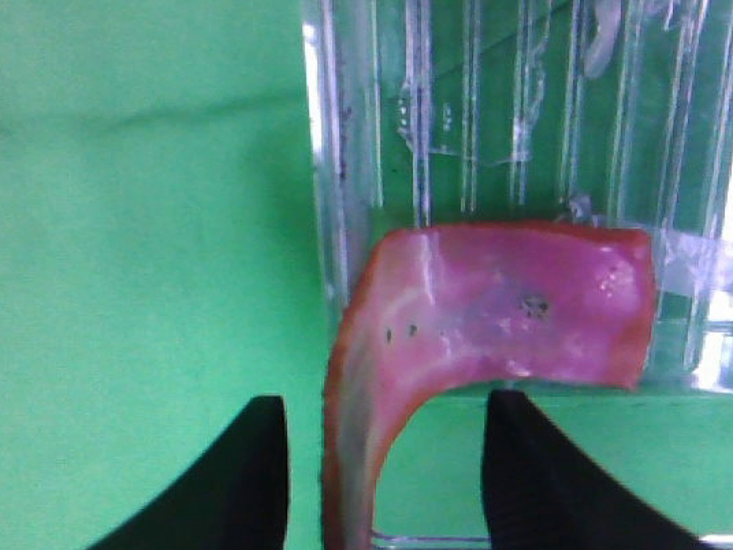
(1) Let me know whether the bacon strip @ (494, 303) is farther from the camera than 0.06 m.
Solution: Yes.
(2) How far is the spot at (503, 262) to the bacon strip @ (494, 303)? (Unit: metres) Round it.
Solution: About 0.01 m.
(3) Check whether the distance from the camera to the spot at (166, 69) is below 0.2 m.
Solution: Yes.
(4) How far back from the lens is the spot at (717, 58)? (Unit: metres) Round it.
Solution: About 0.14 m.
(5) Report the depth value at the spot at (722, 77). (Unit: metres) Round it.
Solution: About 0.14 m.
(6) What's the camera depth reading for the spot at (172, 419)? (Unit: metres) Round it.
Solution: About 0.18 m.
